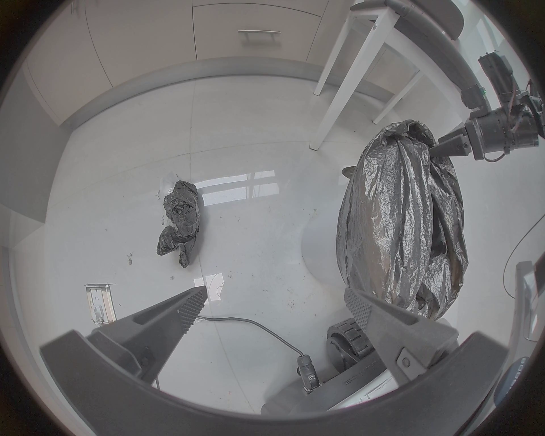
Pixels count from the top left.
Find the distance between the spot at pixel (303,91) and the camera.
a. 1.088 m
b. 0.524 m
b
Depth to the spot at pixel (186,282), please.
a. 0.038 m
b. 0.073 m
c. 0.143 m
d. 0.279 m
d
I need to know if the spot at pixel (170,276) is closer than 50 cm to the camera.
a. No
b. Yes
b
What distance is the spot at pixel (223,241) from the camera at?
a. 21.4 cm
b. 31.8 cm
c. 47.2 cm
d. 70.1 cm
b
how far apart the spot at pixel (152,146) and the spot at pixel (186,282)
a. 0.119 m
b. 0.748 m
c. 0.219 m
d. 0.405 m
d
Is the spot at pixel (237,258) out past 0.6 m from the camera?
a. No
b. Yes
a
